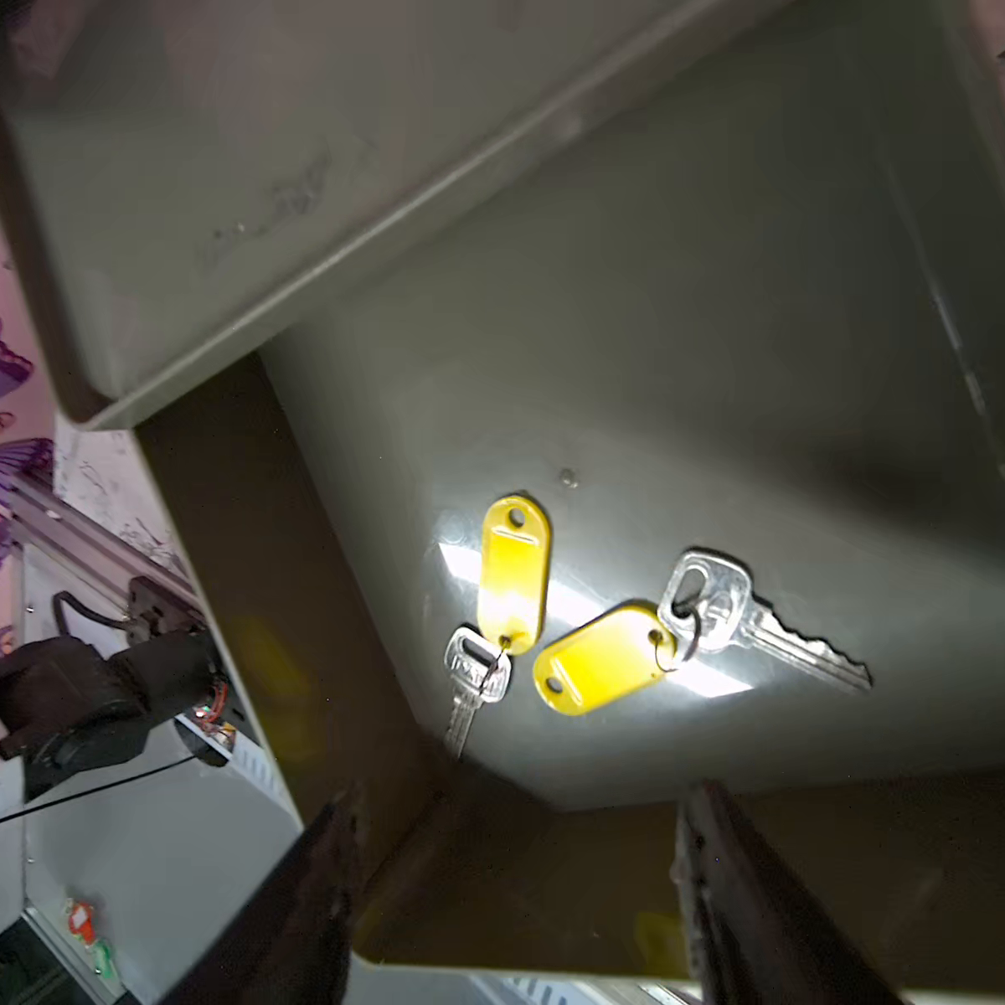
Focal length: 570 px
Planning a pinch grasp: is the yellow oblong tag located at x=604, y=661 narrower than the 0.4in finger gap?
no
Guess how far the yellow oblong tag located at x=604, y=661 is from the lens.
The camera is 6.7in from the yellow oblong tag located at x=604, y=661.
